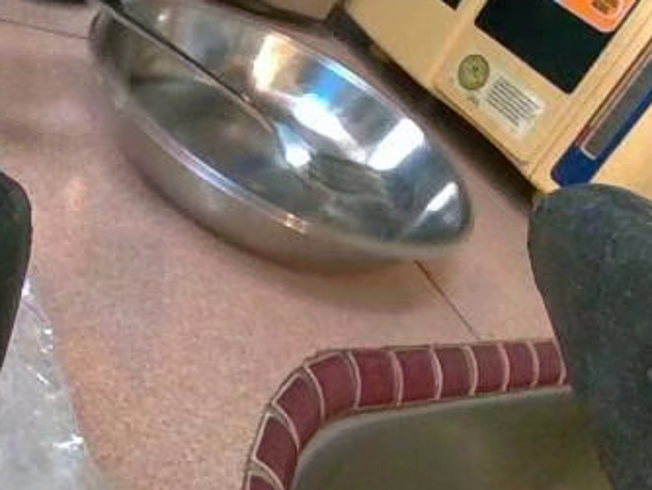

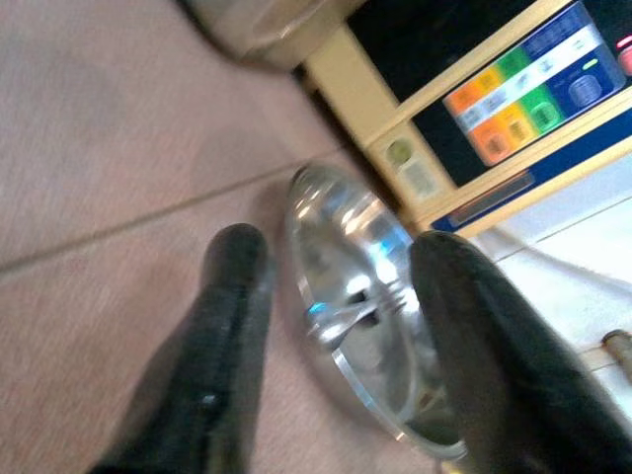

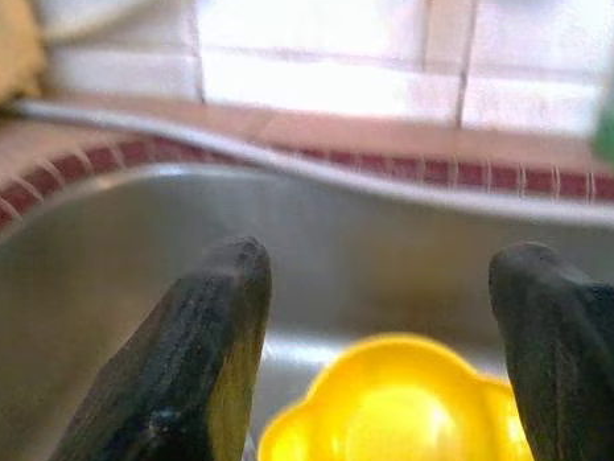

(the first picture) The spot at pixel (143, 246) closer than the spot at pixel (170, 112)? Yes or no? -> yes
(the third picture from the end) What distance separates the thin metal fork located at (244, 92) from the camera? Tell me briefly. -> I'd estimate 34.7 centimeters.
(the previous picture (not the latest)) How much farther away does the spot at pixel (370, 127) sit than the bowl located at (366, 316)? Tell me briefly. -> About 9.0 centimeters.
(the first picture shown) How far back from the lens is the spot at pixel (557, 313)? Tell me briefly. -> Approximately 10.2 centimeters.
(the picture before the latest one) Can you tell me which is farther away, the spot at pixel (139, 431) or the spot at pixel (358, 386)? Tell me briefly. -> It would be the spot at pixel (358, 386).
